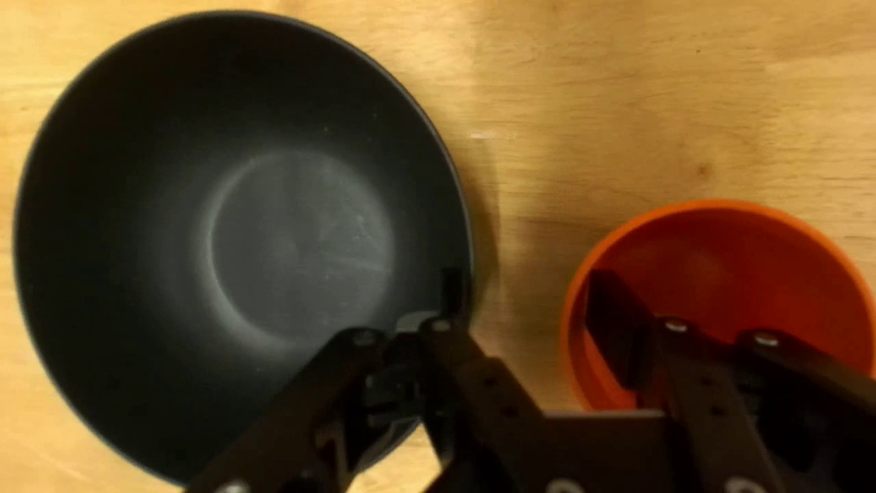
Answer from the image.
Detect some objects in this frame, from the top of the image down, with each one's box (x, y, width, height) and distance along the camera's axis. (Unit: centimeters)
- black bowl: [14, 12, 458, 471], 23.3 cm
- orange bowl: [561, 200, 315, 209], 20.3 cm

